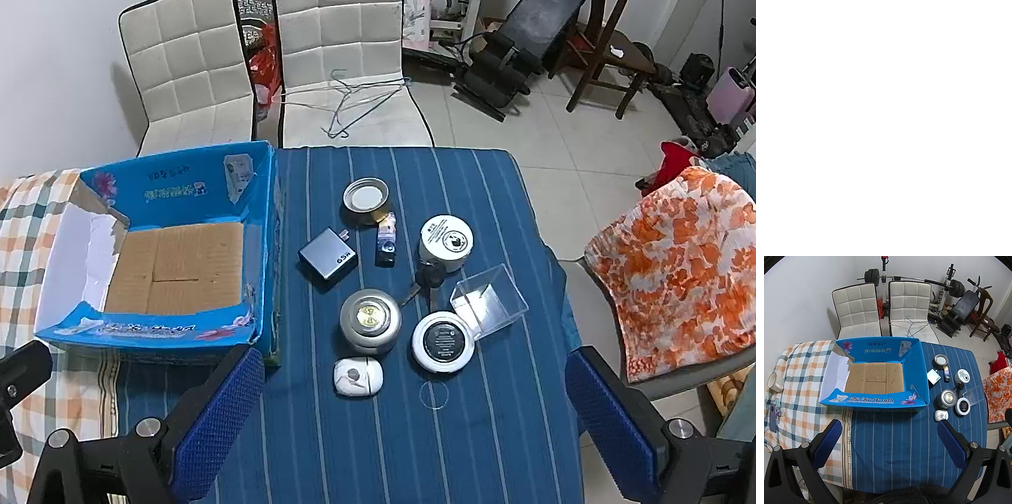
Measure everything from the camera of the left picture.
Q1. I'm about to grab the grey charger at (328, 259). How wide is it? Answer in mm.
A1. 52mm.

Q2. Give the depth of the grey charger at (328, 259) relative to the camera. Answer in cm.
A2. 44cm.

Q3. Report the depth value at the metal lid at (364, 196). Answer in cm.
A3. 50cm.

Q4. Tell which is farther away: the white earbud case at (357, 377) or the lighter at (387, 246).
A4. The lighter.

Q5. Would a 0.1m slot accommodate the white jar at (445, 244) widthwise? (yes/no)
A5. Yes.

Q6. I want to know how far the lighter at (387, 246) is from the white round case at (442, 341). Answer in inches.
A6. 6in.

